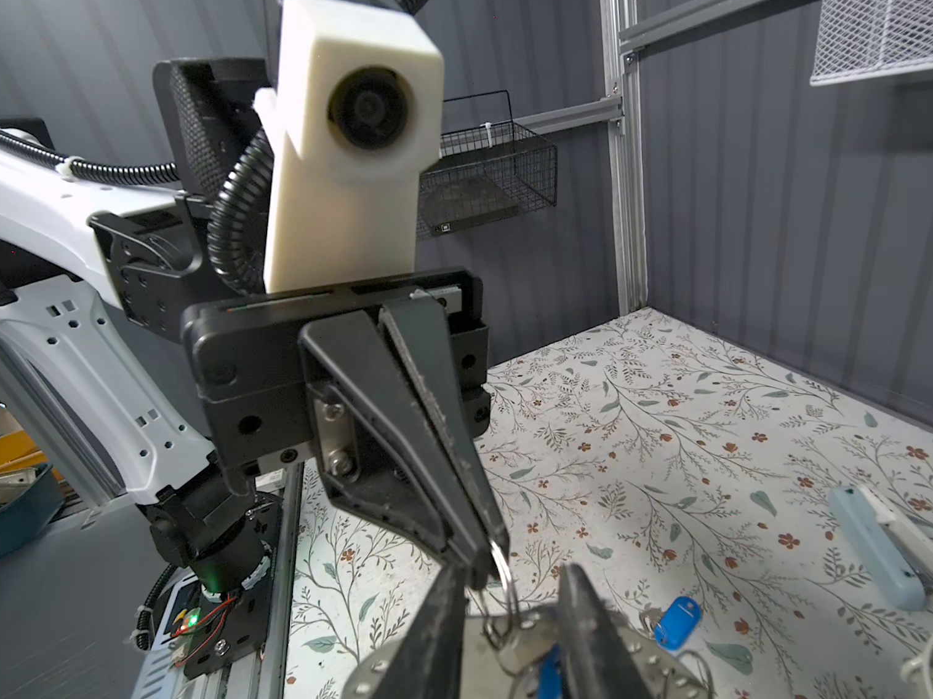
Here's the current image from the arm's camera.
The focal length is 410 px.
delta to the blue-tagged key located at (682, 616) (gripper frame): 14.7 cm to the right, 25.7 cm down and 15.3 cm forward
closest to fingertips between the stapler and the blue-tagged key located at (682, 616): the blue-tagged key
